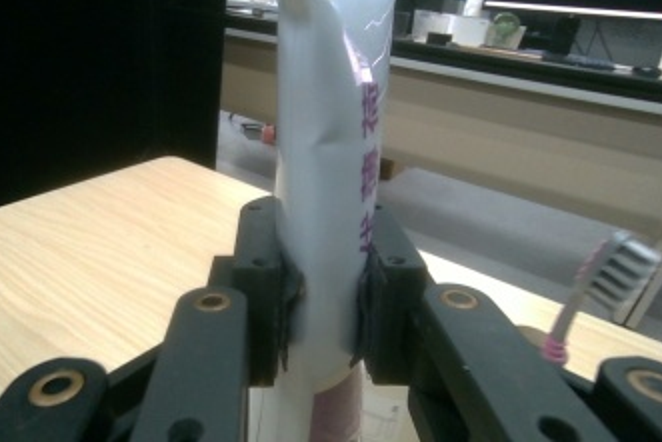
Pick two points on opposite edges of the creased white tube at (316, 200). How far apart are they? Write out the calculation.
Real span ≈ 1.7 cm
Opposite edges: (278, 198), (372, 203)
Apparent span = √((372 − 278)² + (203 − 198)²) = 94 px
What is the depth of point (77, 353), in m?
0.324
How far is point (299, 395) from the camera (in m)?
0.086
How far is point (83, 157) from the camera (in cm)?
136.9
